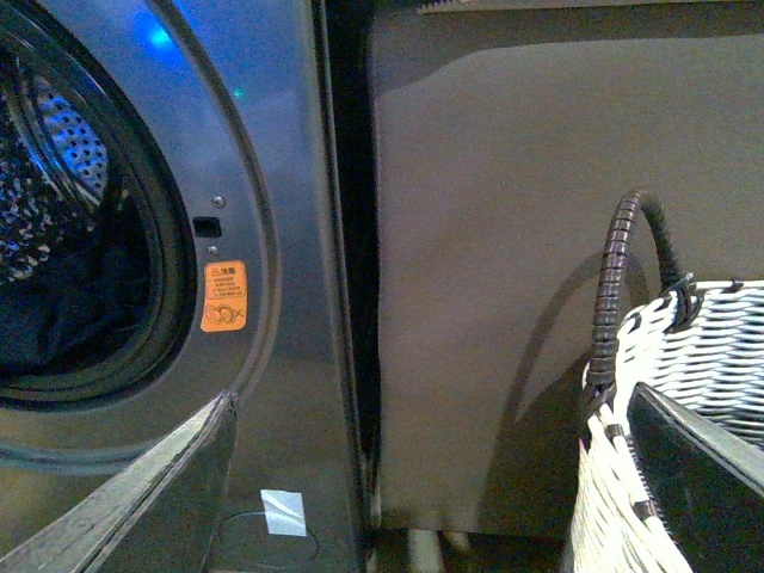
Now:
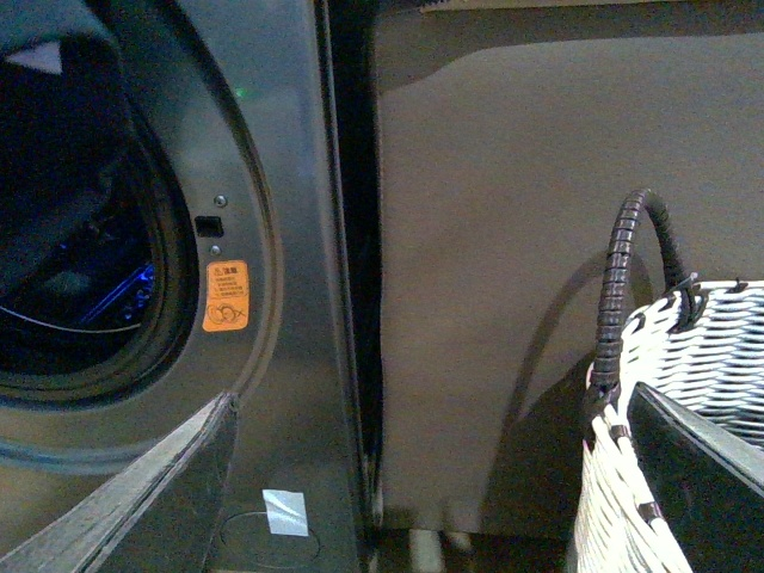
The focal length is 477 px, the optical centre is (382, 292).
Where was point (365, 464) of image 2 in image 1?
[363, 465]
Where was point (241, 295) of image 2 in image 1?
[239, 295]
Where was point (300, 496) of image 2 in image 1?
[298, 496]
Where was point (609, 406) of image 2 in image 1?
[605, 405]
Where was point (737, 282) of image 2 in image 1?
[732, 282]
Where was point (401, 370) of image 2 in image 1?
[399, 370]
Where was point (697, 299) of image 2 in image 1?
[693, 299]
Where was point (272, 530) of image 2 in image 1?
[271, 530]
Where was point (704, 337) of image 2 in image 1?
[700, 337]
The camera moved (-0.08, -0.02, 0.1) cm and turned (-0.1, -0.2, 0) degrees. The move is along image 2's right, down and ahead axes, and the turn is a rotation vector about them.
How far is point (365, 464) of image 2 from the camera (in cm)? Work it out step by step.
Same point in image 1: (363, 465)
Lens distortion: small
Without the rotation = (363, 465) rotated by (0.1, 0.2, 0) degrees = (365, 464)
Disparity in x = 365 - 365 = 0 px, too small to triangulate
Depth ≈ 43.5 cm
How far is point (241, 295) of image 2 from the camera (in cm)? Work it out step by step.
Same point in image 1: (239, 295)
Lens distortion: small
Without the rotation = (239, 295) rotated by (0.1, 0.2, 0) degrees = (241, 294)
Disparity in y = 294 - 295 = -1 px, too small to triangulate
Depth ≈ 35.1 cm
